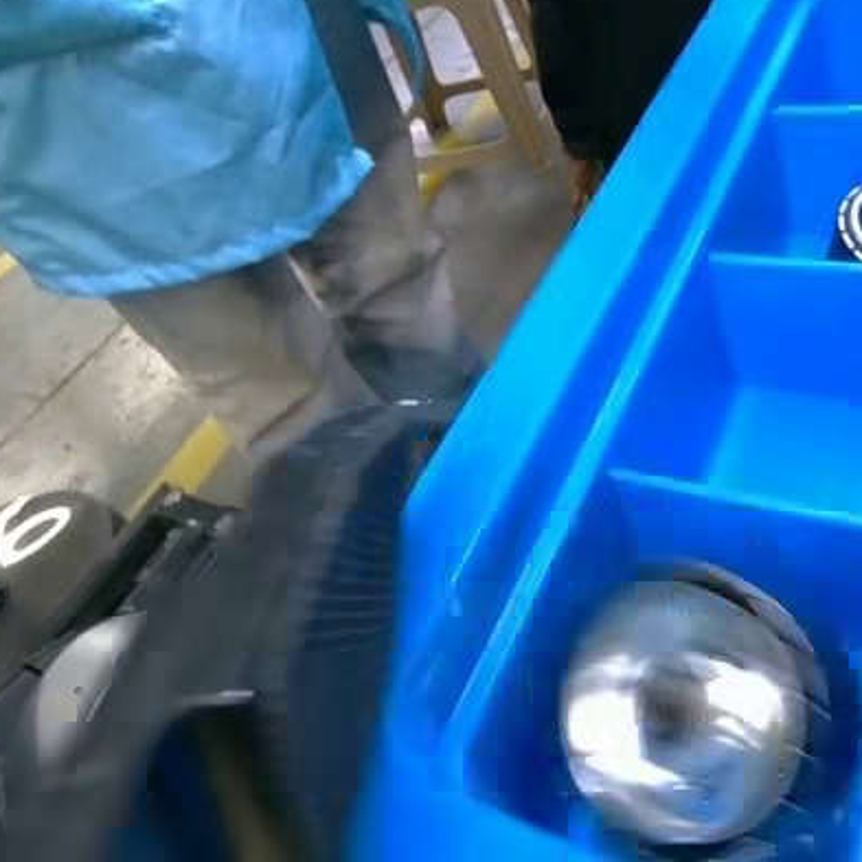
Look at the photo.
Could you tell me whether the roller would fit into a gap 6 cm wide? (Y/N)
Y
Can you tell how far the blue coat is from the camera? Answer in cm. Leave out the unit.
58.2
